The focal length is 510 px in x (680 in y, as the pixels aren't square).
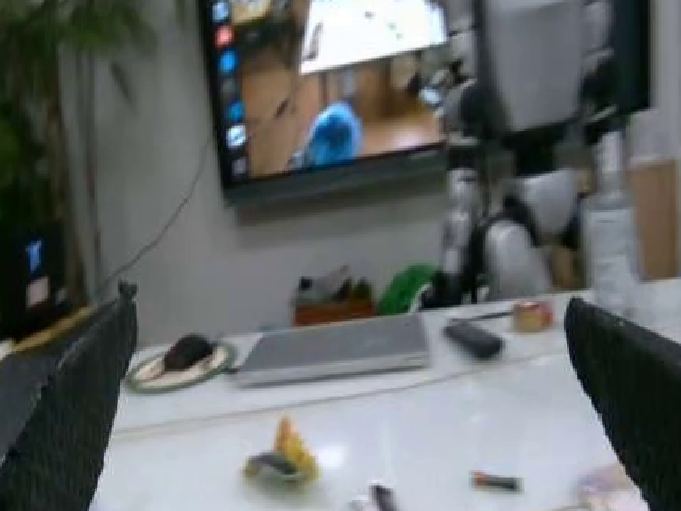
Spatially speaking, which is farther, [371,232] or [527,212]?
[371,232]

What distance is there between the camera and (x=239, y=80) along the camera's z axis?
2.51 metres

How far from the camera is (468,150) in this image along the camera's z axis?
1108mm

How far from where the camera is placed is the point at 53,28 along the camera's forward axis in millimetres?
2326

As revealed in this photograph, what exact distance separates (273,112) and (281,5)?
0.37 m

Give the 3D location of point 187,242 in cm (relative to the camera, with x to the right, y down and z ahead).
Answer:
(-83.5, -5.5, 272.8)

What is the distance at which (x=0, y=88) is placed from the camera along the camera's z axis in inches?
92.81

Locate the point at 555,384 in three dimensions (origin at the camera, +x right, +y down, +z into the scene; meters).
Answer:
(0.277, 0.125, 0.666)

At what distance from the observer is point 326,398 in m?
0.72

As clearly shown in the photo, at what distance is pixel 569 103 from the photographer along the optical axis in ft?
3.59

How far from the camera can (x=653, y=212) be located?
2.27 meters

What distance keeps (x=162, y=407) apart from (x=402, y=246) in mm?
1972

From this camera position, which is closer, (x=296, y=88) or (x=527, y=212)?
(x=527, y=212)

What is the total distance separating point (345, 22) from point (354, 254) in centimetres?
84.8

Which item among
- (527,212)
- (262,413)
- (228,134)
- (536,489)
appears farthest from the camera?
(228,134)

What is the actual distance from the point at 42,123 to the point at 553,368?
2.62m

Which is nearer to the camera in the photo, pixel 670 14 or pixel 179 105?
pixel 670 14

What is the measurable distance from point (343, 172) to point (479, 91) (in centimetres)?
140.1

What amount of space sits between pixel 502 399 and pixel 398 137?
1920mm

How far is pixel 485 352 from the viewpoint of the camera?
0.76 m

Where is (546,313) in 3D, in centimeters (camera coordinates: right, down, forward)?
(33.0, 7.2, 83.6)

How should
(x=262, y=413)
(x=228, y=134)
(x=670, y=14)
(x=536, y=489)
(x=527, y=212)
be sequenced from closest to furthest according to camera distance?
(x=536, y=489) → (x=262, y=413) → (x=527, y=212) → (x=670, y=14) → (x=228, y=134)

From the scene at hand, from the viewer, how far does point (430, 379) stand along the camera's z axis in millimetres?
731
